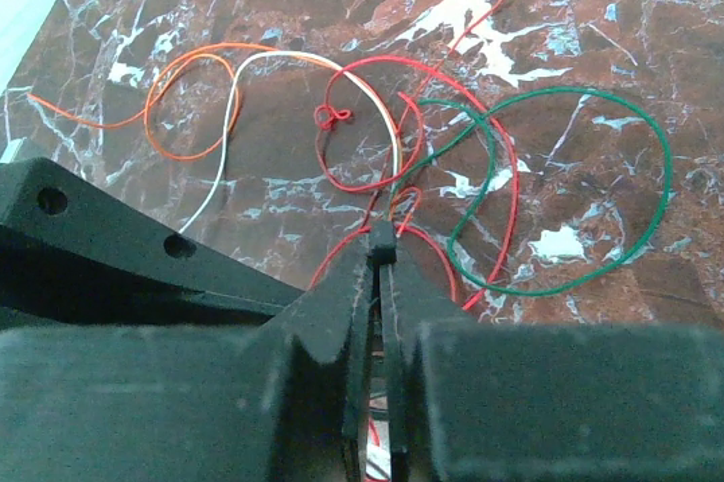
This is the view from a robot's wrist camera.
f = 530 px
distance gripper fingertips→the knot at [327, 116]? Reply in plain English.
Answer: Looks like 0.160 m.
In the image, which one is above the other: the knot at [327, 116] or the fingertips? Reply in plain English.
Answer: The knot at [327, 116] appears above the fingertips in the image.
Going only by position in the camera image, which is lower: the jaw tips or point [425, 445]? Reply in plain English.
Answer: Point [425, 445] is lower in the camera image.
